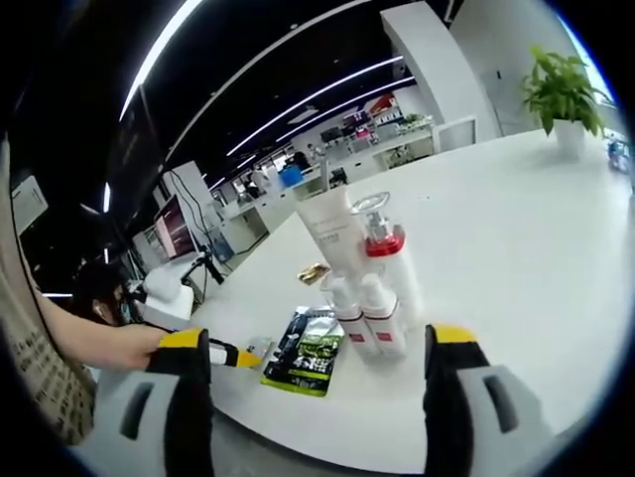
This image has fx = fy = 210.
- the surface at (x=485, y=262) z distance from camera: 23.5 centimeters
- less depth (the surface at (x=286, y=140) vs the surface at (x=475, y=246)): the surface at (x=475, y=246)
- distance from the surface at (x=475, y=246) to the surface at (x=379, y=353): 23.8 centimeters
